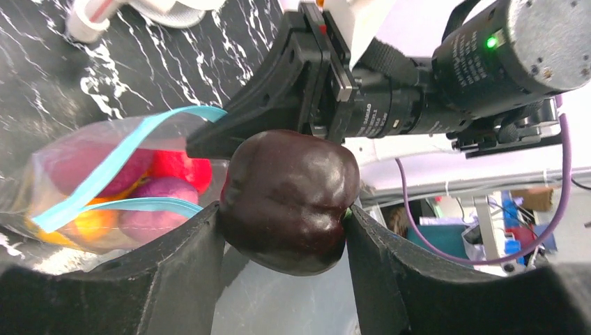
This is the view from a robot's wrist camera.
* **dark maroon round fruit pixel:** 289,199
